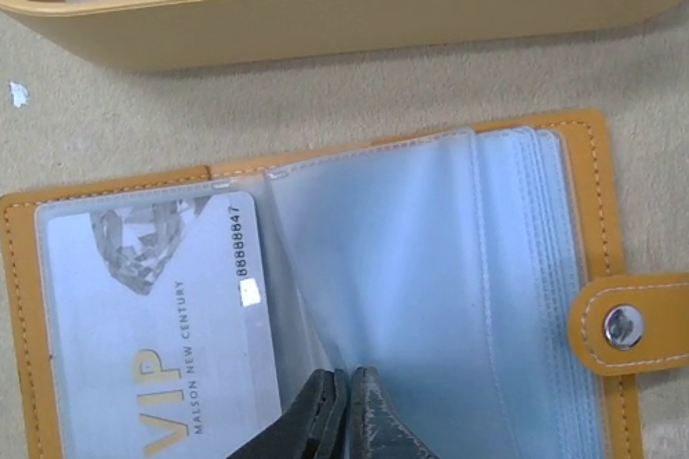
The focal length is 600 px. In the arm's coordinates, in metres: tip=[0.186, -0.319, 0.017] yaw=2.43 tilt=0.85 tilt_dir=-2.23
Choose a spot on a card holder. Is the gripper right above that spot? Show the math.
Card holder: at (564, 134)
Spot straight below the gripper: (352, 378)
Gap right in the image ≈ 0.054 m
Gap up in the image ≈ 0.063 m
Image right, in the arm's axes = (cos(yaw), sin(yaw)) = (cos(2.43), sin(2.43)) = (-0.757, 0.653)
Image up, in the arm's axes = (-sin(yaw), cos(yaw)) = (-0.653, -0.757)
Move = gap right · image right + gap up · image up = 0.054 · (-0.757, 0.653) + 0.063 · (-0.653, -0.757) = (-0.082, -0.012) m
Target = tip + move = (0.186, -0.319) + (-0.082, -0.012) = (0.104, -0.331) m
Length of the move = √((-0.082)² + (-0.012)²) = 0.083 m
Lined up (within 0.02 m)? 0.083 ≥ 0.02, so no
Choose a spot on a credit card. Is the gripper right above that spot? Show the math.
Credit card: at (153, 279)
Spot straight below the gripper: (352, 378)
Gap right in the image ≈ -0.049 m
Gap up in the image ≈ 0.025 m
Image right, in the arm's axes = (cos(yaw), sin(yaw)) = (cos(2.43), sin(2.43)) = (-0.757, 0.653)
Image up, in the arm's axes = (-sin(yaw), cos(yaw)) = (-0.653, -0.757)
Move = gap right · image right + gap up · image up = -0.049 · (-0.757, 0.653) + 0.025 · (-0.653, -0.757) = (0.021, -0.051) m
Target = tip + move = (0.186, -0.319) + (0.021, -0.051) = (0.207, -0.370) m
Length of the move = √(0.021² + (-0.051)²) = 0.055 m
Lined up (within 0.02 m)? 0.055 ≥ 0.02, so no
